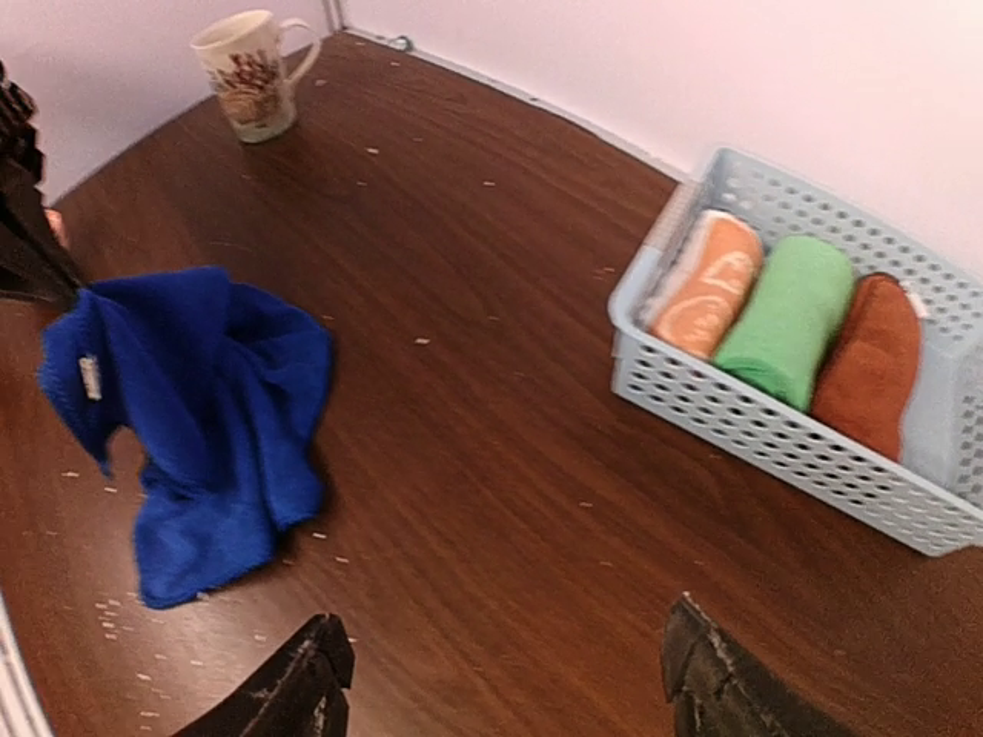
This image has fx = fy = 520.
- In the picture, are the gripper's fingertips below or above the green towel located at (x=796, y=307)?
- Below.
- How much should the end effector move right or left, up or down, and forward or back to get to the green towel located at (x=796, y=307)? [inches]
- Right 7.1 inches, then up 0.2 inches, then forward 8.3 inches.
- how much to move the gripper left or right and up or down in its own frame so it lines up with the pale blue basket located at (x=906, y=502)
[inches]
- Right 9.2 inches, then down 3.1 inches.
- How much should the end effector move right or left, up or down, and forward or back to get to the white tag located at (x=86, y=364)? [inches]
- Left 8.5 inches, then up 0.1 inches, then forward 5.2 inches.
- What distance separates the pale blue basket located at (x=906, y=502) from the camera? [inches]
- ~9.0 inches.
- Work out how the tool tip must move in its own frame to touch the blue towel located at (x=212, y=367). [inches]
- Left 7.6 inches, then down 1.6 inches, then forward 8.7 inches.
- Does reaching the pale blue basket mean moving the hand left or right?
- Right.
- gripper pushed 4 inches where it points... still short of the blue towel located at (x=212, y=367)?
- Yes.
